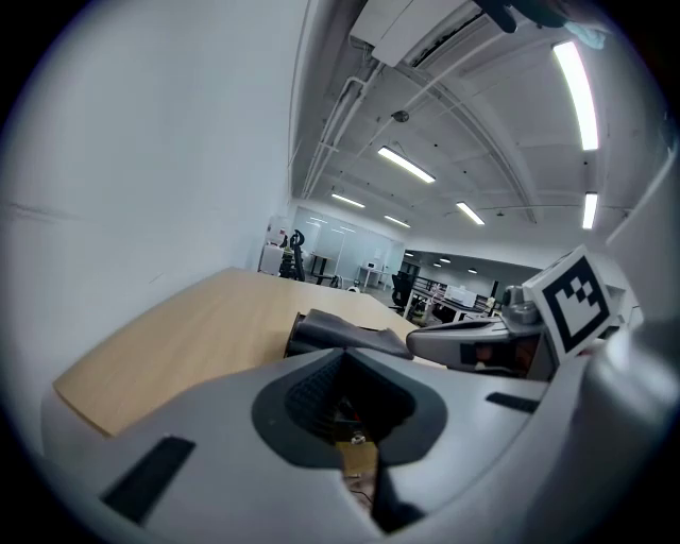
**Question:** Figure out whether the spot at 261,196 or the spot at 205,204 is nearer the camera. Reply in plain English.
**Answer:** The spot at 205,204 and the spot at 261,196 differ in depth, and the closer of them is the spot at 205,204.

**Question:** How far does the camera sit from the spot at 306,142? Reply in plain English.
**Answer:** Looking through the camera, the spot at 306,142 is about 8.4 feet away.

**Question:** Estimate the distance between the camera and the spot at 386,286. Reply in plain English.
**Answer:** Relative to the camera, the spot at 386,286 sits at a depth of 16.5 feet.

